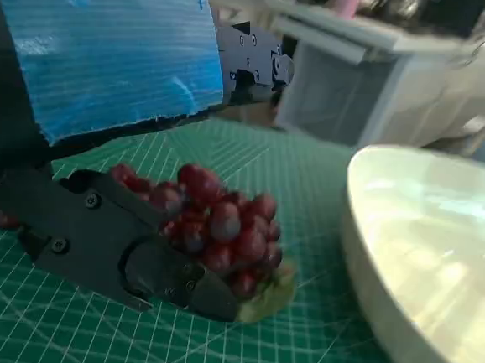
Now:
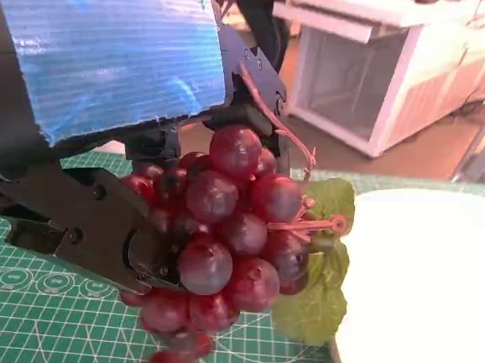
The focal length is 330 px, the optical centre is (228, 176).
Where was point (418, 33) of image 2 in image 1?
[406, 62]
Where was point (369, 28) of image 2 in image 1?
[362, 50]
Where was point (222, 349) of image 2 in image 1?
hidden
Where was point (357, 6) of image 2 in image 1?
[352, 28]
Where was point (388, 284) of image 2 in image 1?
[395, 235]
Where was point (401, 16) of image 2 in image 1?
[393, 42]
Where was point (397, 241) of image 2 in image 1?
[403, 200]
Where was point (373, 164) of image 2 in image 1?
hidden
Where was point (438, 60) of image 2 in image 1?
[420, 91]
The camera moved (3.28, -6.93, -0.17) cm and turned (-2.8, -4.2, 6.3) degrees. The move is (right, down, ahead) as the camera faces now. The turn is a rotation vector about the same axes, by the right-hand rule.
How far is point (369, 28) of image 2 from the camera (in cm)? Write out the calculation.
Same point in image 1: (362, 50)
Lens distortion: small
Corrected for the turn = (362, 50) rotated by (2.8, 4.2, -6.3) degrees = (378, 11)
Parallax in y = 11 − 28 = -17 px
Pixels from centre = 11 − 176 = -165 px
Depth = (focal length × move down − pixels from centre × move ahead) ÷ parallax = (330 × (-6.93) − (-165) × (-0.17)) ÷ (-17) = (-2286.9 − 28.05) ÷ (-17) = -2314.95 ÷ (-17) = 136.2 cm
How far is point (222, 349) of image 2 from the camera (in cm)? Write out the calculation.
Same point in image 1: hidden, so can't triangulate
Depth ≈ 21.5 cm
